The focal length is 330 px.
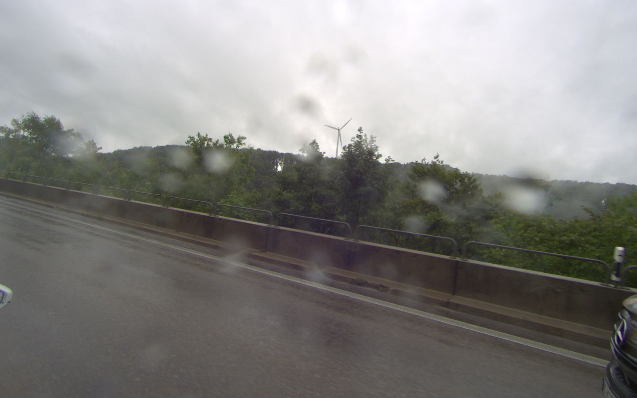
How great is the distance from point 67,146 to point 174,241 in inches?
1041

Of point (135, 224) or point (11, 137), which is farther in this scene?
point (11, 137)

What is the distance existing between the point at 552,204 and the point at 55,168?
38.8 meters

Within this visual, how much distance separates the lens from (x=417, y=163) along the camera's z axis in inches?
671

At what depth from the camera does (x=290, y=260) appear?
843 centimetres

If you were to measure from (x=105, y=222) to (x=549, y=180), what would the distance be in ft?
69.8

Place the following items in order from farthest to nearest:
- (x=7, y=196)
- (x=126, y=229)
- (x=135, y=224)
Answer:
(x=7, y=196) > (x=135, y=224) > (x=126, y=229)

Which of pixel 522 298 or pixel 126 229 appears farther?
pixel 126 229

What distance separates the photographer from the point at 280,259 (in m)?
8.29

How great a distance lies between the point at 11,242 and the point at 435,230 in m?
13.9

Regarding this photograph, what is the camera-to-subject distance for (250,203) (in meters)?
18.9

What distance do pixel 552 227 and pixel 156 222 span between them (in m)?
13.6

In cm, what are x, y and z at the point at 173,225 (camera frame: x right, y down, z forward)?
(-505, 59, 1129)

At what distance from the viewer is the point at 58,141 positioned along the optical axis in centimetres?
2786

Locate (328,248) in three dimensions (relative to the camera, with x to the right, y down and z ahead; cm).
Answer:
(22, 98, 820)

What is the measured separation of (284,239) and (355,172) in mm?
5080

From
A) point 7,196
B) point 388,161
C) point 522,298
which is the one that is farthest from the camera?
point 7,196

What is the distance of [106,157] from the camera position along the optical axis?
138ft

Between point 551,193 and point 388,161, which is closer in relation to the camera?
point 388,161

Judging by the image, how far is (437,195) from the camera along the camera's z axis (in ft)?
58.8

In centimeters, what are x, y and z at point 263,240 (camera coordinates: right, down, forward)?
(-159, 89, 929)

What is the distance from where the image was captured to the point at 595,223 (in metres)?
10.5

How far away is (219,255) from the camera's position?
27.5 ft
